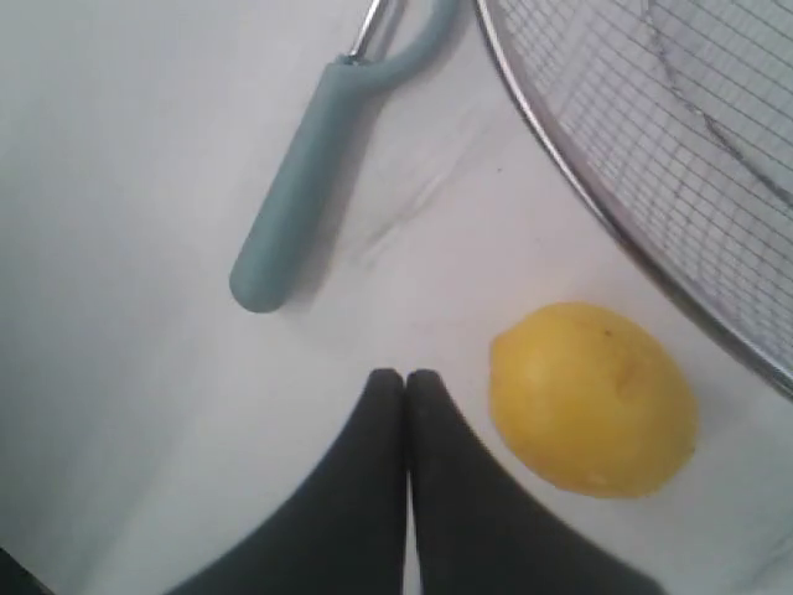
right or left: where does the small round yellow lemon have to go to get to the slim pale-teal plastic peeler?
=> left
Down or up in the picture: which way must the slim pale-teal plastic peeler go to end up at the small round yellow lemon?
=> down
